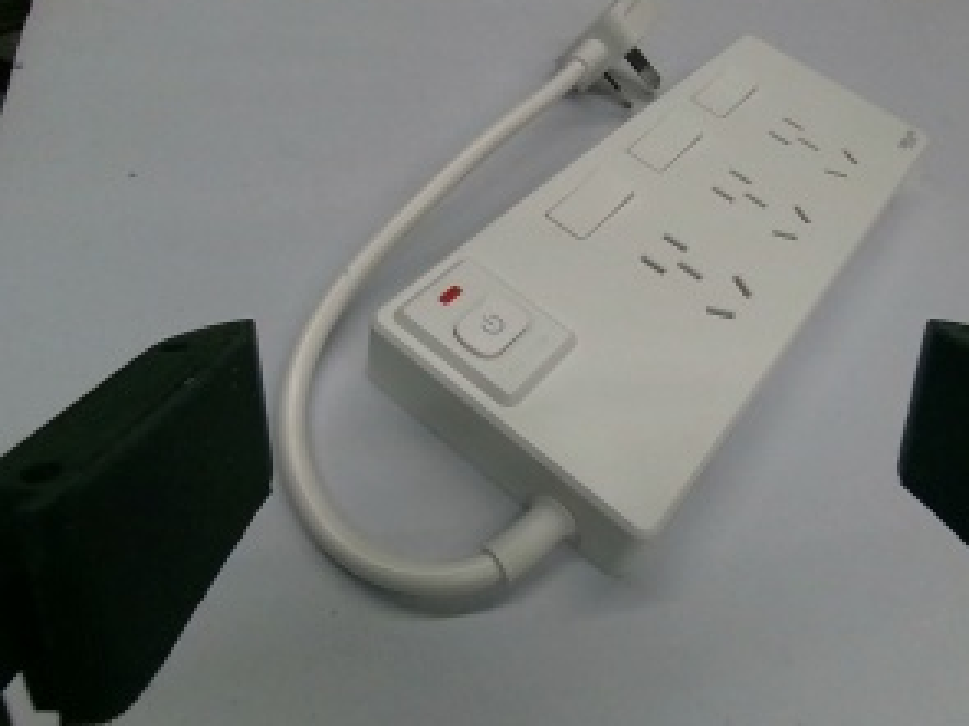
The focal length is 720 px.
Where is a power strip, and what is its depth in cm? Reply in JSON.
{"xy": [579, 349], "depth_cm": 18.3}
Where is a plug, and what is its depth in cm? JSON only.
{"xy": [612, 34], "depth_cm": 26.2}
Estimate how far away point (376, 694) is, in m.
0.150
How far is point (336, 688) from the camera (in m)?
0.150
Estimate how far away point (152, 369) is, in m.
0.080
